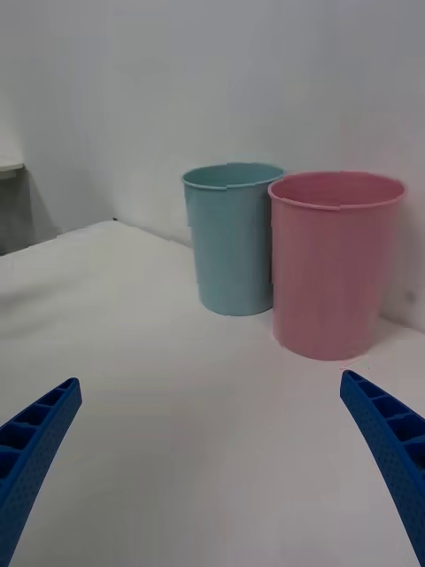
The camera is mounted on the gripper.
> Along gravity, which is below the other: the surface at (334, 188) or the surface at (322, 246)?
the surface at (322, 246)
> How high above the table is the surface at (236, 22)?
around 42.5 centimeters
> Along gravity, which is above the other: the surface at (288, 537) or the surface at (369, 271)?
the surface at (369, 271)
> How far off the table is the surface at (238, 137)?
around 25.7 centimeters
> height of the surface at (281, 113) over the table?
around 29.5 centimeters
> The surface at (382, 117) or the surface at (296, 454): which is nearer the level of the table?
the surface at (296, 454)
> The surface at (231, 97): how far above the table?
around 32.2 centimeters
